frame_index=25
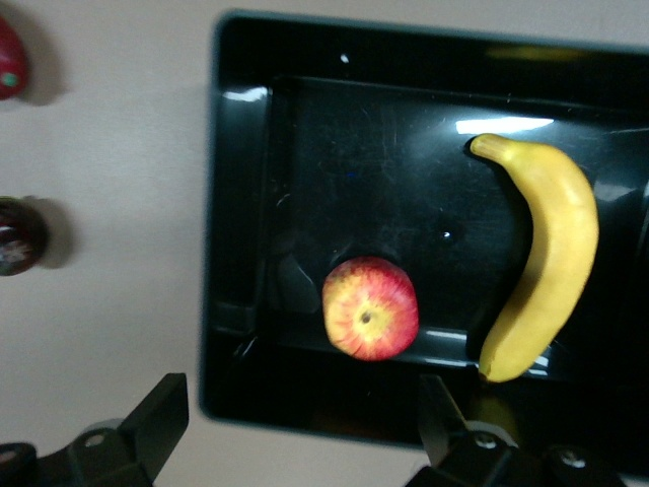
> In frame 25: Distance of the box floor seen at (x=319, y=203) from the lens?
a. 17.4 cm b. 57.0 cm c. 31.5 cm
c
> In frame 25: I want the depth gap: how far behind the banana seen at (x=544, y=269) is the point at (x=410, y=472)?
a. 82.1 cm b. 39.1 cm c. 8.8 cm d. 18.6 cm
c
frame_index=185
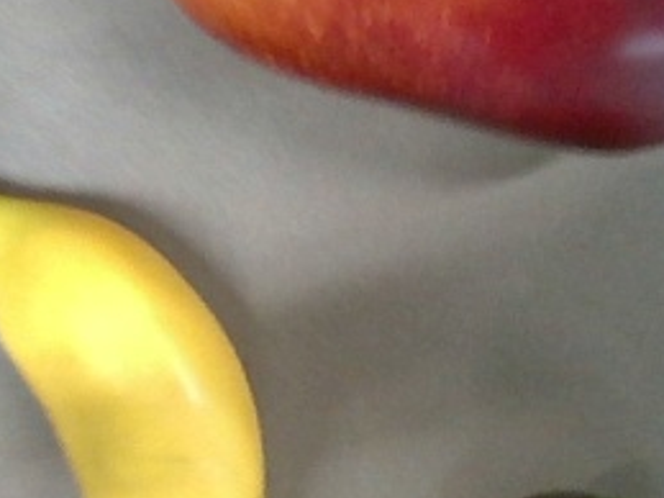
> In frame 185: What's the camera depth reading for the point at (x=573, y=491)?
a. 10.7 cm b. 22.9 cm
b
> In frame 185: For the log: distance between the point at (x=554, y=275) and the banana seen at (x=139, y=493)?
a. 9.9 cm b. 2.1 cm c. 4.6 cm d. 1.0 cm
a
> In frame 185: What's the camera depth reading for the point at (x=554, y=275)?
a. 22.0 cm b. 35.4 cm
a
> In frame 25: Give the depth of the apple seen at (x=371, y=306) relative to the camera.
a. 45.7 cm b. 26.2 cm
b
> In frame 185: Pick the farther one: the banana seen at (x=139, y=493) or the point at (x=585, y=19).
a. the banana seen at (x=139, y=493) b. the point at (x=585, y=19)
a
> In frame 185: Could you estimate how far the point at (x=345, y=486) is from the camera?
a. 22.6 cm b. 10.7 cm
a
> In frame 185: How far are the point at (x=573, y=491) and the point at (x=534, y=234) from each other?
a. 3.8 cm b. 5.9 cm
b
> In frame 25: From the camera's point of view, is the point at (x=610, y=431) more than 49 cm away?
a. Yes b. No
b
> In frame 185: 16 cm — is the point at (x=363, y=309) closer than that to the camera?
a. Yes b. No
b
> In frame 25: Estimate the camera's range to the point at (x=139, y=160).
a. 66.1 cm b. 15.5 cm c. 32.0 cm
c
